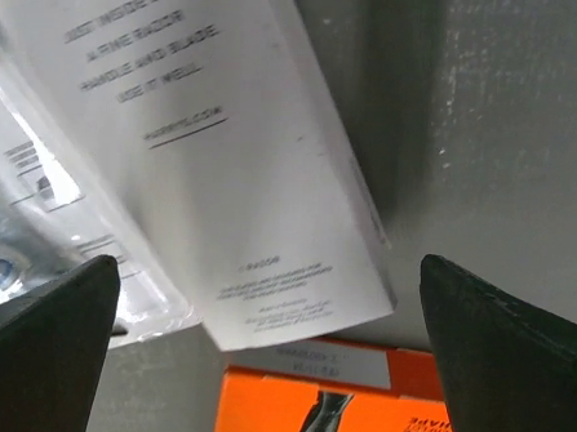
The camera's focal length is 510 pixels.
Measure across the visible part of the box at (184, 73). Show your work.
True size ≈ 6.0 cm
Endpoints: (77, 144), (292, 3)
Size in the image = sqrt((292 - 77)^2 + (144 - 3)^2) = 257 px
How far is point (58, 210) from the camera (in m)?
0.170
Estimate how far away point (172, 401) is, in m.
0.229
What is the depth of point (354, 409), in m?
0.189
